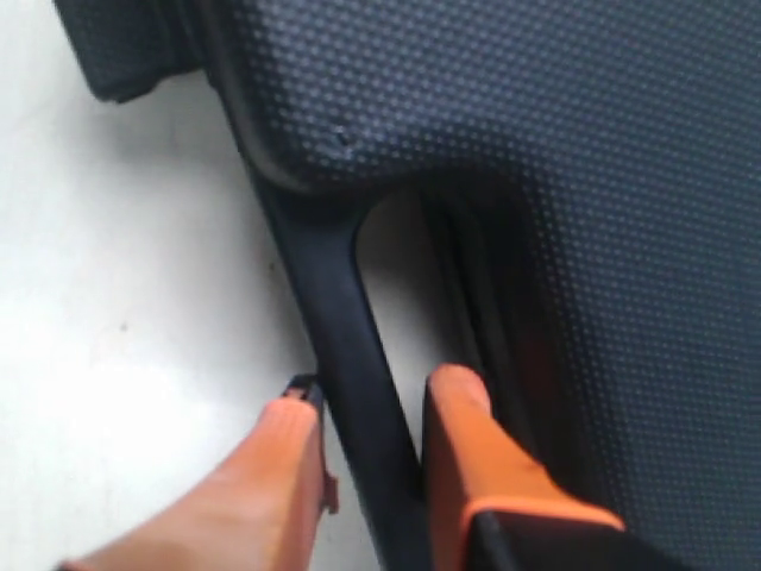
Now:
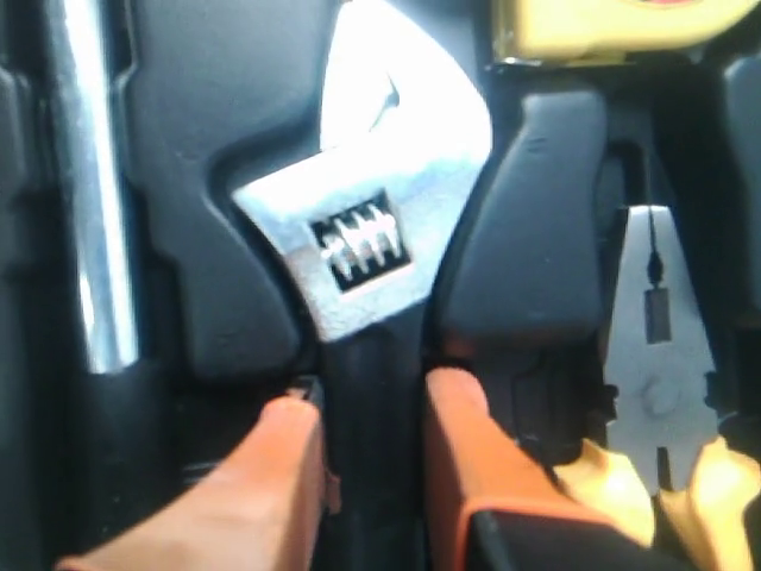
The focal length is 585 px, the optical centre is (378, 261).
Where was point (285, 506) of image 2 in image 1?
on the gripper
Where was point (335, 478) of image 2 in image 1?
moved
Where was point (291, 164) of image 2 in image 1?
out of view
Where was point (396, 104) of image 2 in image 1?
out of view
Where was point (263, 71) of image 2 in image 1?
out of view
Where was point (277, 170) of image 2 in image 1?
out of view
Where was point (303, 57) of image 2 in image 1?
out of view
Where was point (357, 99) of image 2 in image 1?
out of view
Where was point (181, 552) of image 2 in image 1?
on the gripper
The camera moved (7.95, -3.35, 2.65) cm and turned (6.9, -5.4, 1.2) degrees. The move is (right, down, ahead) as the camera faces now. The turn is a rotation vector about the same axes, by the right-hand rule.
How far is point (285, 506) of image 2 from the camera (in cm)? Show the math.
Same point in image 1: it moves with the camera, so can't triangulate
Estimated depth ~ 7.3 cm
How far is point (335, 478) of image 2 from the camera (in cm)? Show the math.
Same point in image 1: it moved, so can't triangulate
Estimated depth ~ 10.5 cm
